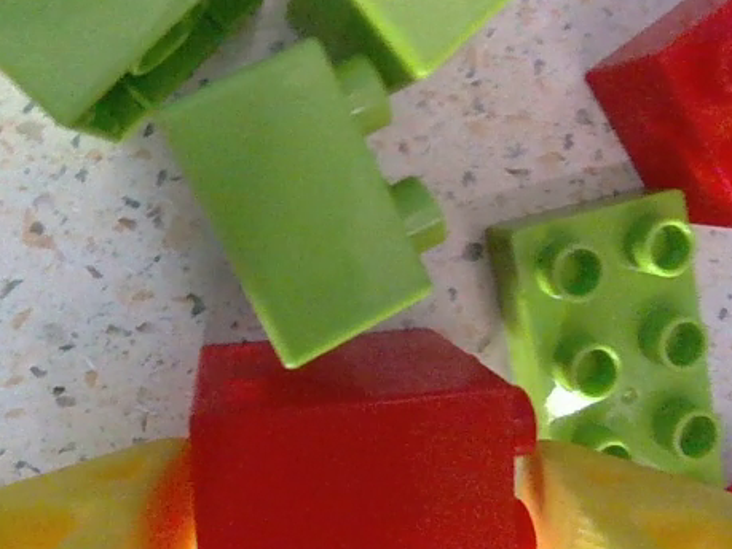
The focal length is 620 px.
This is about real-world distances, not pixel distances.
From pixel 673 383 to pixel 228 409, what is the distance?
0.08 m

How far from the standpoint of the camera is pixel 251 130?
6.4 cm

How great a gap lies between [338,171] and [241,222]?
0.039ft

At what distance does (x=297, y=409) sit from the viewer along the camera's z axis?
0.225 ft

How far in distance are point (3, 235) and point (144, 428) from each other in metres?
0.04

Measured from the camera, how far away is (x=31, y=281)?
0.297 ft

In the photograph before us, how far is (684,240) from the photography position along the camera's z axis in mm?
98

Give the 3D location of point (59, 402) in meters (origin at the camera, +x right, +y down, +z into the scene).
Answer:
(-0.047, 0.020, 0.094)

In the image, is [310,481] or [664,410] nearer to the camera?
[310,481]

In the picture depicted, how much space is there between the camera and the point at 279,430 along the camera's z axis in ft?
0.23

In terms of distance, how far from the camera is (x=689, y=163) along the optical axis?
96 millimetres

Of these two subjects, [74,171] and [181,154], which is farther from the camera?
[74,171]

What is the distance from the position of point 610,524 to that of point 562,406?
0.04 meters

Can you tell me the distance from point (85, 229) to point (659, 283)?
91mm

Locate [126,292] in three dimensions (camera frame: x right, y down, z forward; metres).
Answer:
(-0.036, 0.003, 0.094)

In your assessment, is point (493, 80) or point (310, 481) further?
point (493, 80)

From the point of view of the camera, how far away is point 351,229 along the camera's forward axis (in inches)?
2.68

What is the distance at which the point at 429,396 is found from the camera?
71 mm

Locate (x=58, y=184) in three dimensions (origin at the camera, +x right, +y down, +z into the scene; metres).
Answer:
(-0.045, -0.013, 0.089)

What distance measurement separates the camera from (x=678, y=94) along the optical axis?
8.9cm

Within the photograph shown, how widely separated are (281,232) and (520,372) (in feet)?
0.19
